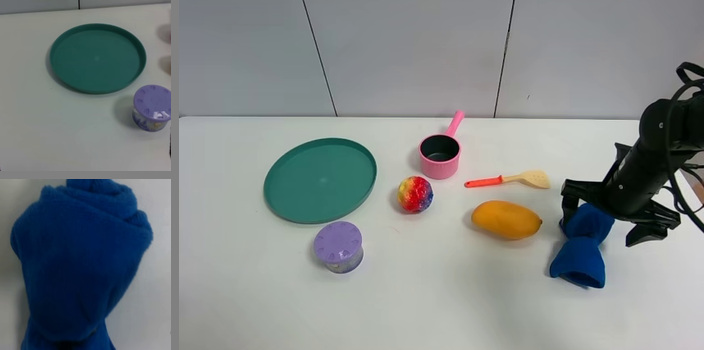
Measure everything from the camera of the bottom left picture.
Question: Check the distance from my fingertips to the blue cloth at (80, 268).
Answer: 0.035 m

